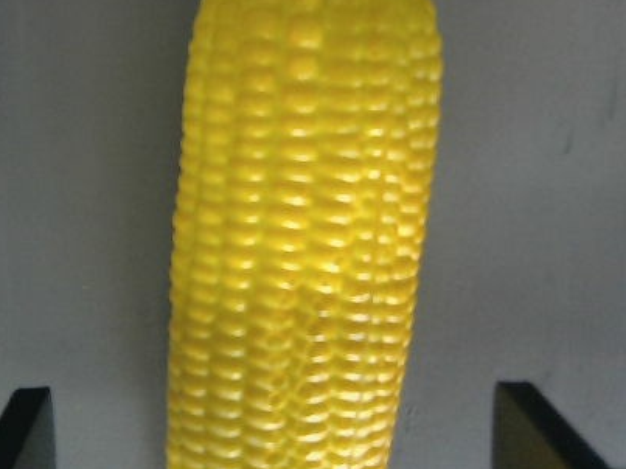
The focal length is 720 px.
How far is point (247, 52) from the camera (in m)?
0.129
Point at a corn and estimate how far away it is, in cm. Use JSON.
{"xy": [316, 70], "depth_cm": 12.6}
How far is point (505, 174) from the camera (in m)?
0.176
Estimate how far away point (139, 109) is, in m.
0.172
